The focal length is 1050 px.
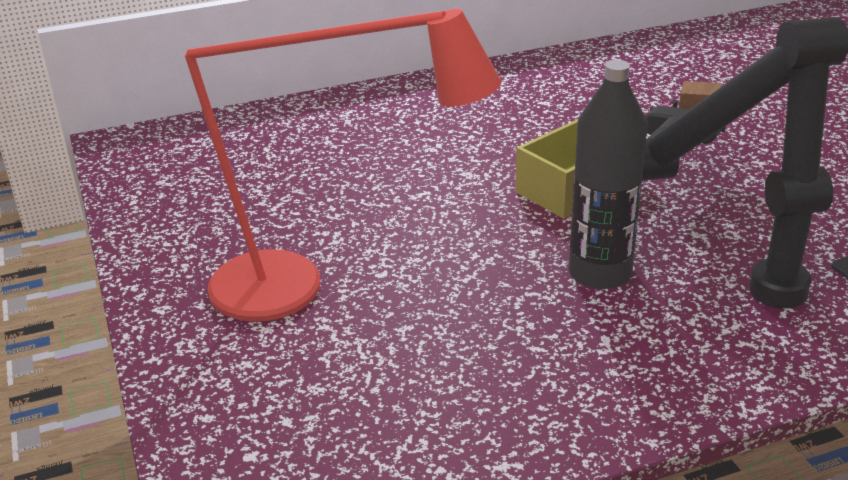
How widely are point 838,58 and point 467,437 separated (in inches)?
24.41

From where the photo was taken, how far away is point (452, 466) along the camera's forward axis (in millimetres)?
1166

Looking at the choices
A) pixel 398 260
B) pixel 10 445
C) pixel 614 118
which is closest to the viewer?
pixel 614 118

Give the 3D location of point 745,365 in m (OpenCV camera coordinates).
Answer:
(0.396, 0.154, 1.292)

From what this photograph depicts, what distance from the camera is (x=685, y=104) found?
5.209 feet

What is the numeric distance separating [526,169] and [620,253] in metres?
0.258

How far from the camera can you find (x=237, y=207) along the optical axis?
1.375 metres

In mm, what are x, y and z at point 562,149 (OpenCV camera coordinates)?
(220, -144, 1665)

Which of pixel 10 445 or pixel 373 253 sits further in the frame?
pixel 10 445

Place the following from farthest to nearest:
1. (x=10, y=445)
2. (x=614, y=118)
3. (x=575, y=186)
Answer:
(x=10, y=445), (x=575, y=186), (x=614, y=118)

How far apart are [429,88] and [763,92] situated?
78.6cm

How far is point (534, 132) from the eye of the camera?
1.801 metres

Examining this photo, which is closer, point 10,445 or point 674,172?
point 674,172

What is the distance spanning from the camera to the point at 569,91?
1927 millimetres

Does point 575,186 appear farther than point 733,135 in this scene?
No

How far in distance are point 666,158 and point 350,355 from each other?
0.494 meters

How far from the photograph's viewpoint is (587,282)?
1431mm

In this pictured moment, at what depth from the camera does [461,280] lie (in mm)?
1453

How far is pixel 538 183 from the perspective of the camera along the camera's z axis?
159.0 centimetres

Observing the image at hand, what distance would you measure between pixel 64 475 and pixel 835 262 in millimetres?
1558

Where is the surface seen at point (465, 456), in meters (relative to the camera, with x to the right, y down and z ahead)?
(0.047, 0.243, 1.178)

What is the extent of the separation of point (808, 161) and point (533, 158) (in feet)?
1.393

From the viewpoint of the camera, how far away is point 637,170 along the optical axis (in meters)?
1.339
